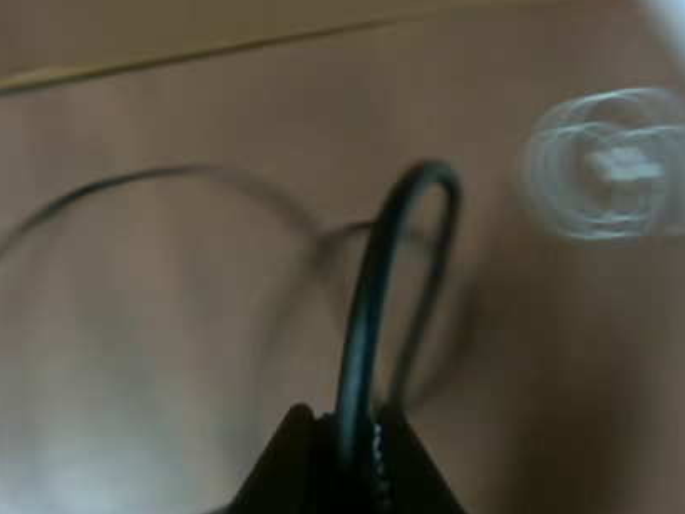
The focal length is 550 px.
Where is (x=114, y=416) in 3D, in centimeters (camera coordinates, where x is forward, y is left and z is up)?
(34.8, 14.5, -10.1)

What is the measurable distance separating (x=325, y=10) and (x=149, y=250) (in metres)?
0.248

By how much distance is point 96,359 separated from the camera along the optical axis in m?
0.358

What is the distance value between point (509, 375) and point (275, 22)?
1.114ft

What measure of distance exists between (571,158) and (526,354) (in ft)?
0.625

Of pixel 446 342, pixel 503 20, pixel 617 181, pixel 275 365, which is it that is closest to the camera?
pixel 275 365

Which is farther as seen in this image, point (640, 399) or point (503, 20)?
point (503, 20)

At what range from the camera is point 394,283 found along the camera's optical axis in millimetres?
413

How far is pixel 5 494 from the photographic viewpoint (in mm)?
324

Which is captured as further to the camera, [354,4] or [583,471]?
[354,4]

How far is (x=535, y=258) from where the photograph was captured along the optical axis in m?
0.444

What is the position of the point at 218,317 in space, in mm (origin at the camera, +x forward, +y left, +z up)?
(381, 86, -42)

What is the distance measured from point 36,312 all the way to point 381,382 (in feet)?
0.777

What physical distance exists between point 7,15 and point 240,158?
0.178 meters

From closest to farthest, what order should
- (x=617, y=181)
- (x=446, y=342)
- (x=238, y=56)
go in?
(x=446, y=342) → (x=238, y=56) → (x=617, y=181)

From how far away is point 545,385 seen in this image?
0.409m

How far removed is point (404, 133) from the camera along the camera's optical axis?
0.461 m

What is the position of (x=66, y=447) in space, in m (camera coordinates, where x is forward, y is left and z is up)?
(0.337, 0.170, -0.118)

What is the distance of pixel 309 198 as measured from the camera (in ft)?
1.392

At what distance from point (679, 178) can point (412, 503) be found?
21.53 inches

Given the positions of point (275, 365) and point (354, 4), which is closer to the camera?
point (275, 365)

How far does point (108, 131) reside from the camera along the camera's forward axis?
0.411 m

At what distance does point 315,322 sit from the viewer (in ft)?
1.288
